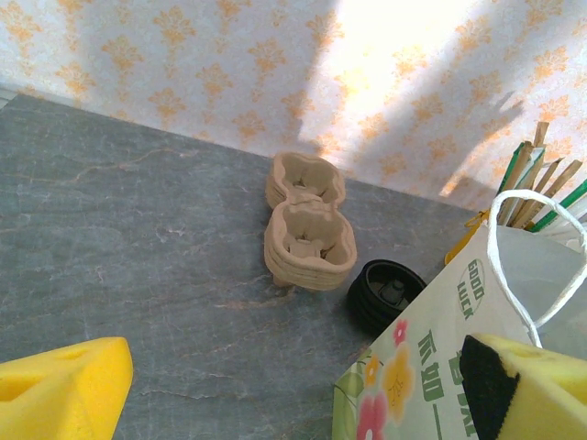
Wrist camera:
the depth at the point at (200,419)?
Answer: approximately 13.1 inches
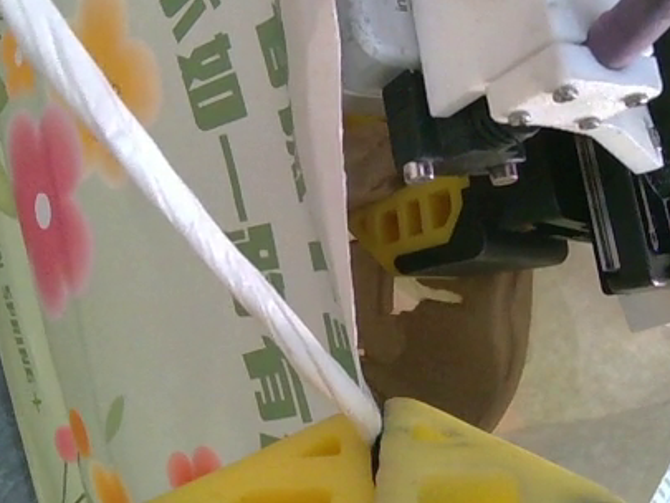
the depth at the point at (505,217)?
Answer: approximately 6.2 inches
